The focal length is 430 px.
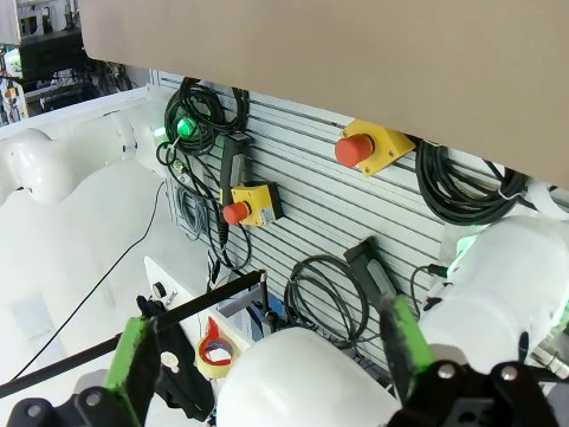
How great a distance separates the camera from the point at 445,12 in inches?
12.70

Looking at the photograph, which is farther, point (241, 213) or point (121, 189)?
point (121, 189)

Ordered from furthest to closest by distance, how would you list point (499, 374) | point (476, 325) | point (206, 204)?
point (206, 204) → point (476, 325) → point (499, 374)

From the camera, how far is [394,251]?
0.655m

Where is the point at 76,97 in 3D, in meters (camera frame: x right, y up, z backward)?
(-1.832, 1.015, -3.368)

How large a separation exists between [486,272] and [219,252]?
754 millimetres

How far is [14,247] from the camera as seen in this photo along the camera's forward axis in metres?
1.714

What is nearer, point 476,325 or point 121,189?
point 476,325

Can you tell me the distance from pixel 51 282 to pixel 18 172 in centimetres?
140.3

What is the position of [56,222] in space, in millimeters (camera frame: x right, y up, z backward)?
(-1084, -51, -1837)

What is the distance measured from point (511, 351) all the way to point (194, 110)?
0.725 m

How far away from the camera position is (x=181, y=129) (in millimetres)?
895

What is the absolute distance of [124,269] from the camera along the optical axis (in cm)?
220.1

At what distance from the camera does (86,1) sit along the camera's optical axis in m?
0.836

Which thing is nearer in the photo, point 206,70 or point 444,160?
point 444,160

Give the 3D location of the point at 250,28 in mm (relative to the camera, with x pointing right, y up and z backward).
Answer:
(-42, 232, -503)

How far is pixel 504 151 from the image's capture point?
336mm

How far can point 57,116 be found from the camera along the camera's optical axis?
1.792 m

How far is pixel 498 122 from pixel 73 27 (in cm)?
344.3

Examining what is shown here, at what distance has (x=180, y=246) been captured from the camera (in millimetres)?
2174

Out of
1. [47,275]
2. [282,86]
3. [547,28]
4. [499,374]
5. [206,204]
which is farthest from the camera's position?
[47,275]

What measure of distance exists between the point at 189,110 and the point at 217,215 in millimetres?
245

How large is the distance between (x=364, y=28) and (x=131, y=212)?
6.372 feet
